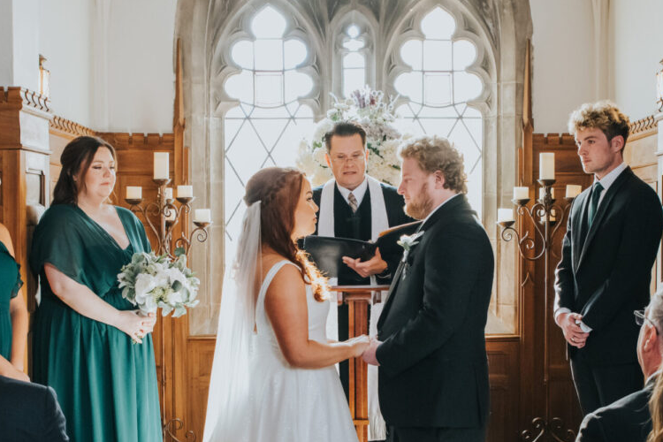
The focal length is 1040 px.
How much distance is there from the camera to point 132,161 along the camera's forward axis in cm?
649

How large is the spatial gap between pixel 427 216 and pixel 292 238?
0.45 meters

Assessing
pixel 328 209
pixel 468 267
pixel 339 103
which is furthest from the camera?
pixel 339 103

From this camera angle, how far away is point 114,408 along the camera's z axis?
3.91 m

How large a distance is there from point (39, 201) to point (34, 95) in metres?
0.46

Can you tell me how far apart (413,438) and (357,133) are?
206 cm

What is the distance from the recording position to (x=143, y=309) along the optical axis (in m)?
3.93

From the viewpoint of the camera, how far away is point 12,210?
430cm

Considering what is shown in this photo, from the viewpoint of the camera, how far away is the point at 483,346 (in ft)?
10.7

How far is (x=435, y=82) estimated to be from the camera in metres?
6.77

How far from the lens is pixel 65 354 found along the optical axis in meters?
3.89

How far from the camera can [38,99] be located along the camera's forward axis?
4607 mm

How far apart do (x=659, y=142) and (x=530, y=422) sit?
2.17 metres

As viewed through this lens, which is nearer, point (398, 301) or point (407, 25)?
point (398, 301)

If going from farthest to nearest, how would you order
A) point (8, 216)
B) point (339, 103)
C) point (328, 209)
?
point (339, 103) → point (328, 209) → point (8, 216)

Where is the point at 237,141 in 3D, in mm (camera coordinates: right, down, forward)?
(-604, -505, 6784)

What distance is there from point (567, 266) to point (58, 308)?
7.19 ft

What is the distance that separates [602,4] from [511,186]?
4.02 feet

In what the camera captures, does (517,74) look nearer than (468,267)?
No

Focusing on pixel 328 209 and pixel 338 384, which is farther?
pixel 328 209

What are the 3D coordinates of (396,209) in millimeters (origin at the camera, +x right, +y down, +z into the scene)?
(324, -57, 5195)

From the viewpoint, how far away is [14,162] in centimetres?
433

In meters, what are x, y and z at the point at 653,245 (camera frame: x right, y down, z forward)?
(1.28, 0.10, 4.13)
